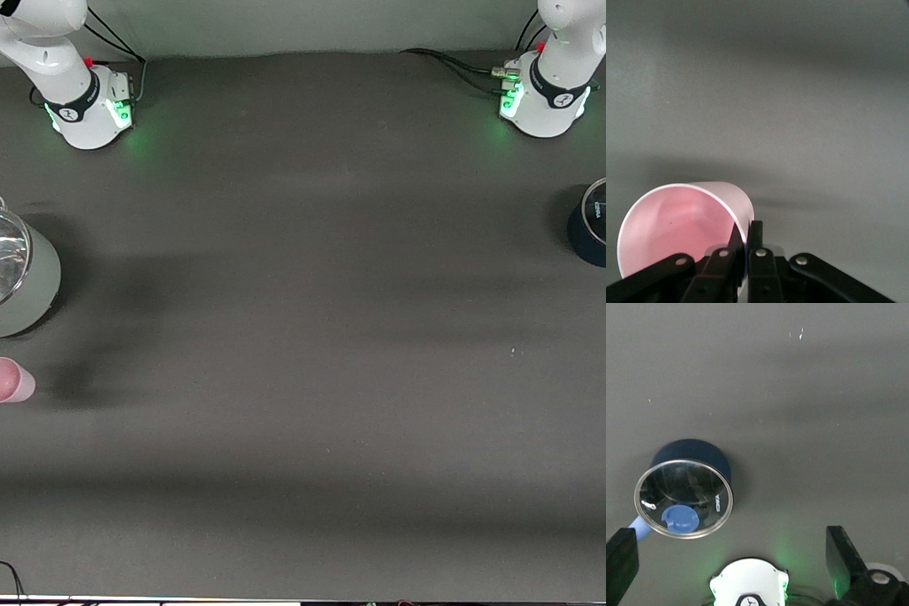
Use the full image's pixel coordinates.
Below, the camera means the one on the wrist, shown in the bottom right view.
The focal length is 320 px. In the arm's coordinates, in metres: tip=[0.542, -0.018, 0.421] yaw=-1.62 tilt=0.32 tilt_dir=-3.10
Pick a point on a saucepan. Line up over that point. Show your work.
Saucepan: pixel (687, 492)
Going straight down, the gripper lands at: (737, 364)
Error right in the picture ≈ -0.102 m
Error up in the picture ≈ -0.222 m
Picture right, in the arm's axes = (cos(yaw), sin(yaw)) = (cos(-1.62), sin(-1.62)) = (-0.049, -0.999)
Picture up, in the arm's axes = (-sin(yaw), cos(yaw)) = (0.999, -0.049)
Move = error right × picture right + error up × picture up = -0.102 × (-0.049, -0.999) + (-0.222) × (0.999, -0.049) = (-0.217, 0.113) m
New position = tip + move = (0.542, -0.018) + (-0.217, 0.113) = (0.325, 0.095) m
Length of the move = √((-0.217)² + 0.113²) = 0.245 m
Lined up before the move (within 0.02 m)? 0.245 ≥ 0.02, so no
